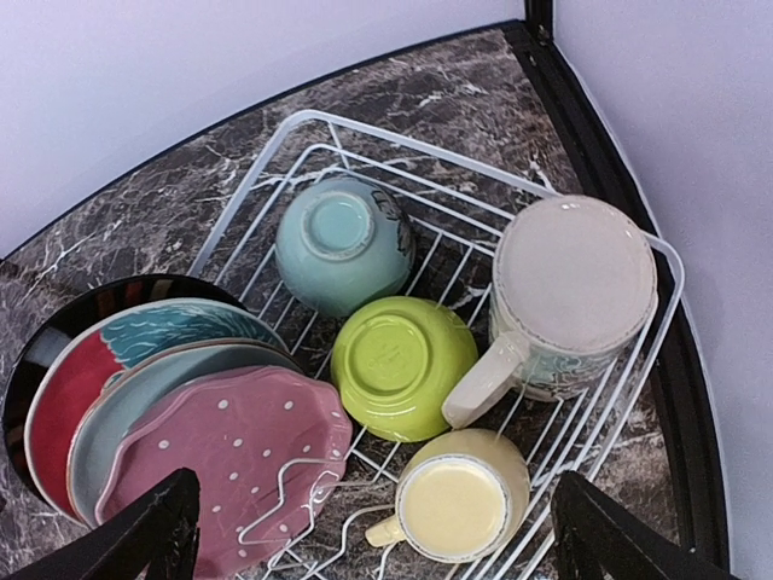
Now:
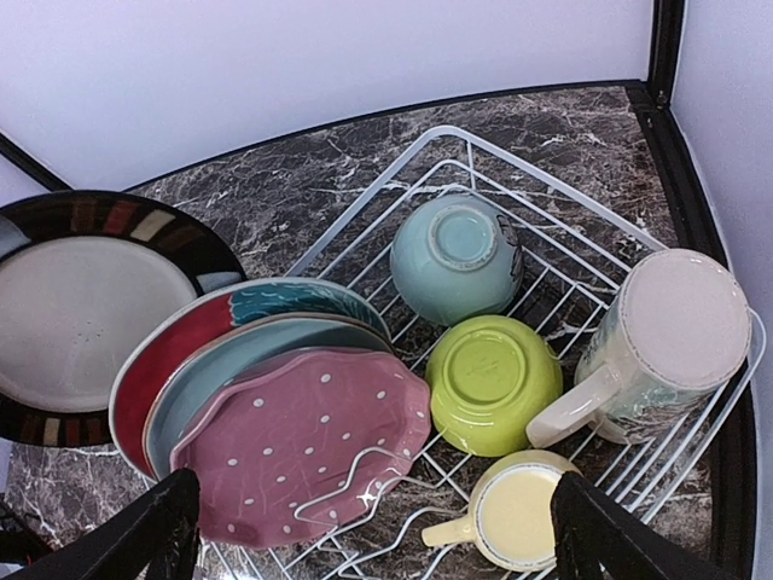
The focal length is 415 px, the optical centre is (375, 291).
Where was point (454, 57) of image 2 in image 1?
[317, 34]
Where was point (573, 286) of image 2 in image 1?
[470, 248]
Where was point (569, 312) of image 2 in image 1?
[473, 275]
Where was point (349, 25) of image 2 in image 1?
[204, 26]
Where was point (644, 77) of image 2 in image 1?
[521, 16]
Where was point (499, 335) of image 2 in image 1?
[394, 318]
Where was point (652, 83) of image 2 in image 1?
[531, 20]
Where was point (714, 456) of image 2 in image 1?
[657, 389]
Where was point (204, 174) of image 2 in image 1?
[97, 207]
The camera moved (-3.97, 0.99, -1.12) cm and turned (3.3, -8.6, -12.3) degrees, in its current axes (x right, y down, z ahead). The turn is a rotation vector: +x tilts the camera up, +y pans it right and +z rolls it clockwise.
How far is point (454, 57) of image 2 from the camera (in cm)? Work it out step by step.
In image 1: (317, 34)
Lens distortion: too large to triangulate
Depth: about 47.0 cm
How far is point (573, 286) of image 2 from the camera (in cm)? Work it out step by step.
In image 1: (470, 248)
Lens distortion: too large to triangulate
Depth: about 34.5 cm
